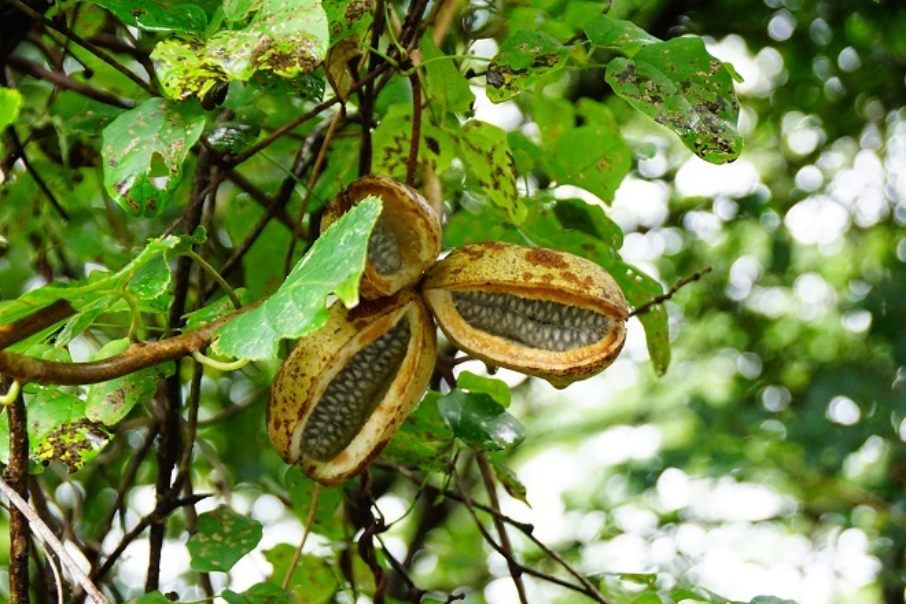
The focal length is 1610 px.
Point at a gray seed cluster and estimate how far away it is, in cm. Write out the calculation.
Position in the image: (530, 320)
Edges: (453, 302), (603, 334)
Apparent size = √((603 − 453)² + (334 − 302)²) = 153 px
Actual size ≈ 6.4 cm
Distance = focal length × actual size ÷ apparent size = 1610 × 6.4 ÷ 153 = 67.3 cm
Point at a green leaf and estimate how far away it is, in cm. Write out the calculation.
Position in the image: (305, 288)
Edges: (236, 357), (380, 206)
Apparent size = √((380 − 236)² + (357 − 206)²) = 209 px
Actual size ≈ 7.0 cm
Distance = focal length × actual size ÷ apparent size = 1610 × 7.0 ÷ 209 = 53.9 cm
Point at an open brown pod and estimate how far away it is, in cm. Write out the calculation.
Position in the image: (530, 310)
Edges: (426, 280), (623, 335)
Apparent size = √((623 − 426)² + (335 − 280)²) = 205 px
Actual size ≈ 8.4 cm
Distance = focal length × actual size ÷ apparent size = 1610 × 8.4 ÷ 205 = 66.0 cm
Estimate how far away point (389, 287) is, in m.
0.654
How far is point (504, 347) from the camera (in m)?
0.664
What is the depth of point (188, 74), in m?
0.586
